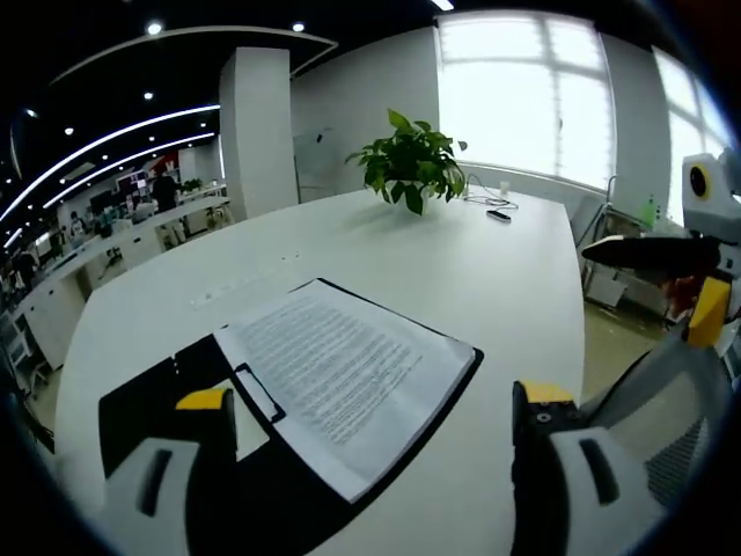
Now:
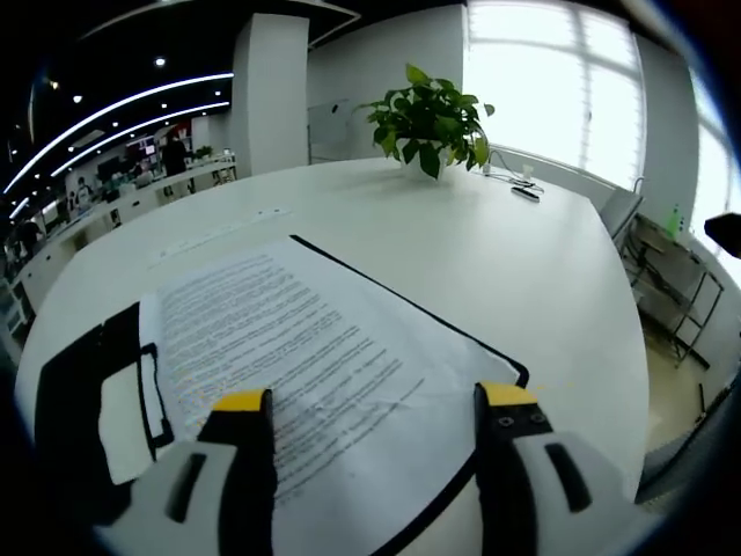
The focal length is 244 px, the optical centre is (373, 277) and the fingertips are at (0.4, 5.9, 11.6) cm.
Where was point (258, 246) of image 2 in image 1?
[297, 288]
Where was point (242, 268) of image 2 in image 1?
[296, 307]
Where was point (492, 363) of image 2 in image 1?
[463, 351]
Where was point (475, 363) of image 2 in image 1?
[453, 351]
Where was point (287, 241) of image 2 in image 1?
[317, 283]
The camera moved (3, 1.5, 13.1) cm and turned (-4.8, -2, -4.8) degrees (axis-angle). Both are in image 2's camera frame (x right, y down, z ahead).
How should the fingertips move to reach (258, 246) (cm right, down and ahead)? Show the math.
Same point in image 1: (297, 288)
Lens distortion: too large to triangulate
Depth by eye: about 27.6 cm
Right of the camera: about -14.1 cm
Down from the camera: about -3.9 cm
Offset = (right, down, depth) - fingertips = (-14.1, -3.9, 27.6) - (0.4, 5.9, 11.6) = (-14.5, -9.8, 16.0) cm
Between the fingers? no
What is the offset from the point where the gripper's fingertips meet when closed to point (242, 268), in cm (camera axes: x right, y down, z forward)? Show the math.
Same point in image 1: (296, 307)
Lens distortion: too large to triangulate
Depth by eye: about 23.1 cm
Right of the camera: about -13.8 cm
Down from the camera: about -1.0 cm
Offset = (right, down, depth) - fingertips = (-13.8, -1.0, 23.1) - (0.4, 5.9, 11.6) = (-14.2, -6.9, 11.5) cm
Between the fingers? no
